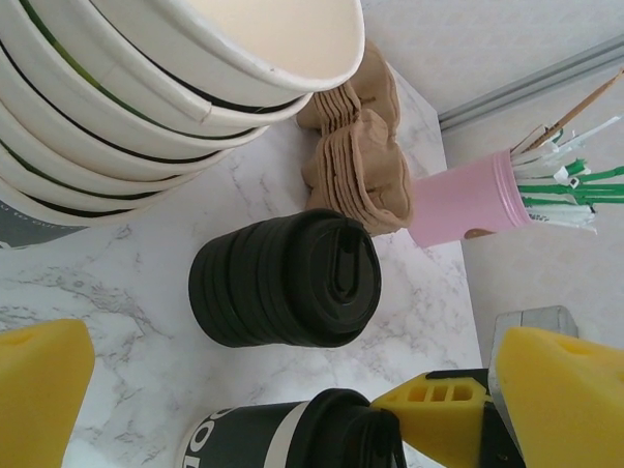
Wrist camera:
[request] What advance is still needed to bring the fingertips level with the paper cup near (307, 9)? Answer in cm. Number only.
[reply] 7.2
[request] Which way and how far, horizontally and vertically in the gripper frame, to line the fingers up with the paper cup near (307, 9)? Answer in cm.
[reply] 0.3 right, then 6.7 up
